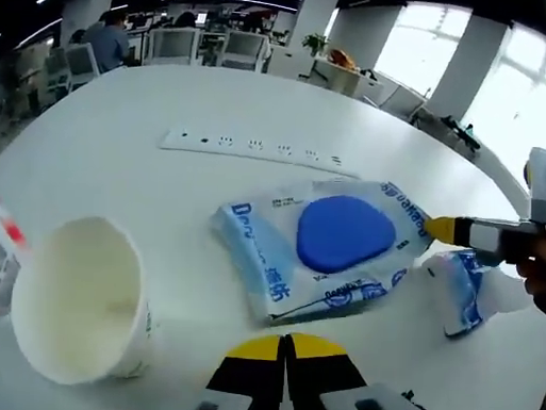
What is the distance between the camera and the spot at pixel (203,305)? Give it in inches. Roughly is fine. Its depth is about 6 inches.
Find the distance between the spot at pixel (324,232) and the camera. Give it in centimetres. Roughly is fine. I'd estimate 22 centimetres.
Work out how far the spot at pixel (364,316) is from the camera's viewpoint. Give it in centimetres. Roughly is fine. Somewhere near 18 centimetres.
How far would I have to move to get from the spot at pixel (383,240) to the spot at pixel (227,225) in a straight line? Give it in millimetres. I'd say 169 millimetres.
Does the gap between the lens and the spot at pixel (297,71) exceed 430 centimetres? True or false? False.
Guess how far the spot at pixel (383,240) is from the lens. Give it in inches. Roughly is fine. The spot at pixel (383,240) sits about 9 inches away.
